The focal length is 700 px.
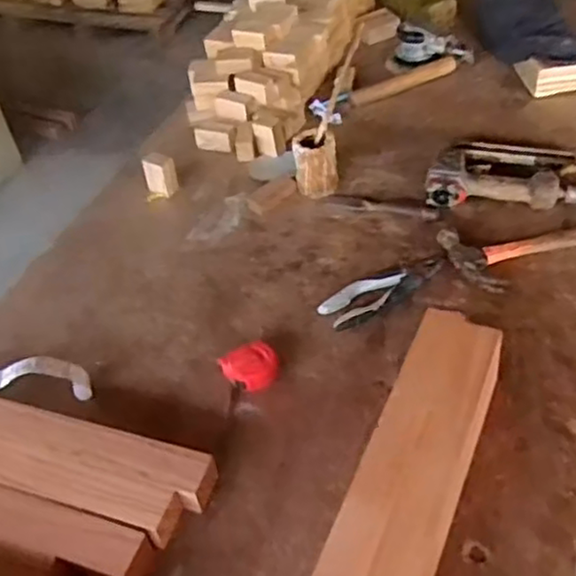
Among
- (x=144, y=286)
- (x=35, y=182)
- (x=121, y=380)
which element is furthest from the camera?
(x=35, y=182)

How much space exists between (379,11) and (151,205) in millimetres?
655

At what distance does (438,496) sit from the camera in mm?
659

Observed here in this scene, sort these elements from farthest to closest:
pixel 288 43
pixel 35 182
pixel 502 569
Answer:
pixel 35 182
pixel 288 43
pixel 502 569

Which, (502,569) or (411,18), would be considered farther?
(411,18)

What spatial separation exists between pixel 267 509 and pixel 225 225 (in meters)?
0.47

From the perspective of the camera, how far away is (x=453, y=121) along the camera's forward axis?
1228 mm

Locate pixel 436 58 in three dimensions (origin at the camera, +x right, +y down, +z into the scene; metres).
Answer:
(0.281, -0.434, 1.312)

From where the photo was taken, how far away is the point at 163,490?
29.34 inches

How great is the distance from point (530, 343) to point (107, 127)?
6.745 ft

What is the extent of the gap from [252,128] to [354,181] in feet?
0.64

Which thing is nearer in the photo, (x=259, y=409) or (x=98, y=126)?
(x=259, y=409)

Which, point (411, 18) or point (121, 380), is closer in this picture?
point (121, 380)

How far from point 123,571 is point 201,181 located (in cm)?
64.4

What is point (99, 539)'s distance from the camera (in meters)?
0.72

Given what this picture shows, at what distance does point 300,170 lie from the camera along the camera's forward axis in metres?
1.09

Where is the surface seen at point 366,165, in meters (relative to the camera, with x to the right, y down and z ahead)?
(0.132, -0.206, 1.169)

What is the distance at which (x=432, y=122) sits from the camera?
48.24 inches

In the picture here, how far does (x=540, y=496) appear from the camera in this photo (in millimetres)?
738

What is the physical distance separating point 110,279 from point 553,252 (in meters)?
0.64

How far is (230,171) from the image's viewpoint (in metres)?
1.18

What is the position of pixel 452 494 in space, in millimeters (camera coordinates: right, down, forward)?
(159, 201, 672)

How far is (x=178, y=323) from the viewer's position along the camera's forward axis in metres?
0.97
